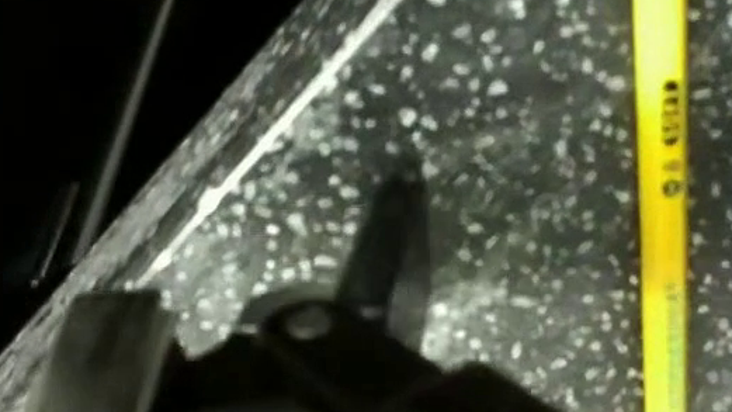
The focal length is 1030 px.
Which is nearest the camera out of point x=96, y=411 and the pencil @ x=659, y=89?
point x=96, y=411
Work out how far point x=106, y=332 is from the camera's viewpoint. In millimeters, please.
114 millimeters
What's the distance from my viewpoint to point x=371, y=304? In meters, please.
0.128 meters
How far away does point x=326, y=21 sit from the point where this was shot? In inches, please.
6.0 inches
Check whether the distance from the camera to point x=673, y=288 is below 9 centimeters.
no
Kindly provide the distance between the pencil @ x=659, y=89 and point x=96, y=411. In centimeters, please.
8.4 centimeters
